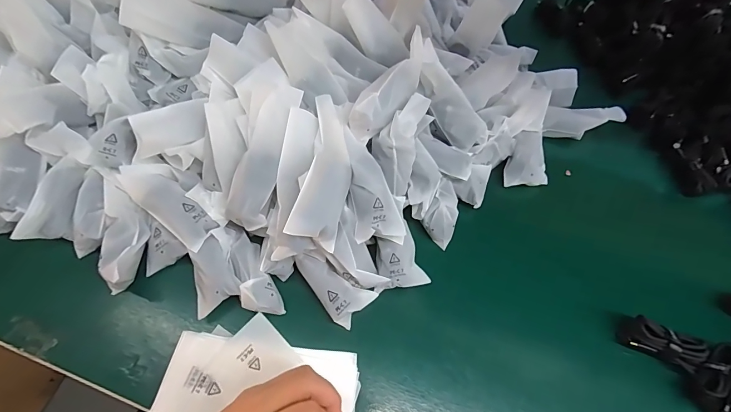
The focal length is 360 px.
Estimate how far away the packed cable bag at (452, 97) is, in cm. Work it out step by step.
Edges: (423, 45), (485, 140)
Actual span ~ 13.5 cm
Span in the image = sqrt((485 - 423)**2 + (140 - 45)**2) = 113 px
Distance = focal length * actual span / span in the image = 360 * 13.5 / 113 = 43.0 cm
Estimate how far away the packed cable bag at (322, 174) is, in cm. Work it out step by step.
Edges: (328, 95), (294, 235)
Actual span ~ 14.3 cm
Span in the image = sqrt((328 - 294)**2 + (235 - 95)**2) = 144 px
Distance = focal length * actual span / span in the image = 360 * 14.3 / 144 = 35.8 cm
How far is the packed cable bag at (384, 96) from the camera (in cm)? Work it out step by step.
Edges: (420, 62), (351, 131)
Actual span ~ 10.4 cm
Span in the image = sqrt((420 - 351)**2 + (131 - 62)**2) = 98 px
Distance = focal length * actual span / span in the image = 360 * 10.4 / 98 = 38.2 cm
